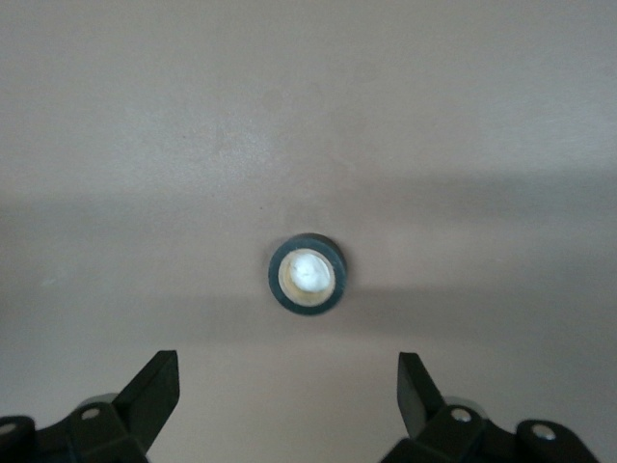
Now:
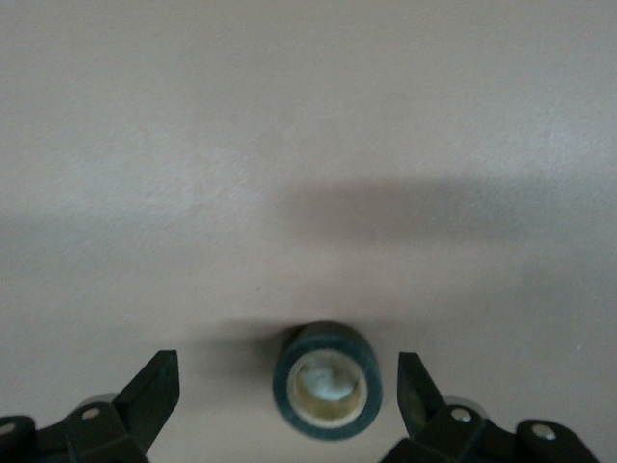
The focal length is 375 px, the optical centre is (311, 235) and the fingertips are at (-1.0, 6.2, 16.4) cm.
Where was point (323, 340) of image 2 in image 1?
[304, 242]
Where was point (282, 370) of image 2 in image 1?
[275, 263]
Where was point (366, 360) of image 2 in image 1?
[336, 258]
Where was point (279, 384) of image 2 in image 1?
[272, 273]
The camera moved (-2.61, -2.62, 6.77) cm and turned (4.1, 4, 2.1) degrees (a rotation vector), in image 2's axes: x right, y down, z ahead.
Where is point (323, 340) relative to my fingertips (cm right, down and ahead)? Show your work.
In image 1: (304, 242)
Lens distortion: small
With the camera's turn undone = (304, 242) rotated by (-4.1, -4, -2.1) degrees = (278, 270)
Shift in y = 270 - 340 = -70 px
Pixels from centre = 270 - 235 = 35 px
Depth = (focal length * move down - pixels from centre * move ahead) / shift = (375 * (-2.62) - 35 * 6.77) / (-70) = (-982.5 - 236.95) / (-70) = -1219.45 / (-70) = 17.4 cm
Right of the camera = (x - centre x) * depth / focal length = (323 - 311) * 17.4 / 375 = 0.6 cm
Down from the camera = (y - centre y) * depth / focal length = (340 - 235) * 17.4 / 375 = 4.9 cm
Offset = (right, down, depth) - fingertips = (0.6, 4.9, 17.4) - (-1.0, 6.2, 16.4) = (1.6, -1.3, 1.0) cm
Is that point where the fingertips would close? maybe
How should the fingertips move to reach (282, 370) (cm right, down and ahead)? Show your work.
In image 1: (275, 263)
Lens distortion: small
With the camera's turn undone = (275, 263) rotated by (-4.1, -4, -2.1) degrees = (250, 292)
Shift in y = 292 - 370 = -78 px
Pixels from centre = 292 - 235 = 57 px
Depth = (focal length * move down - pixels from centre * move ahead) / shift = (375 * (-2.62) - 57 * 6.77) / (-78) = (-982.5 - 385.89) / (-78) = -1368.39 / (-78) = 17.5 cm
Right of the camera = (x - centre x) * depth / focal length = (282 - 311) * 17.5 / 375 = -1.4 cm
Down from the camera = (y - centre y) * depth / focal length = (370 - 235) * 17.5 / 375 = 6.3 cm
Offset = (right, down, depth) - fingertips = (-1.4, 6.3, 17.5) - (-1.0, 6.2, 16.4) = (-0.4, 0.1, 1.1) cm
Is that point where the fingertips would close? maybe
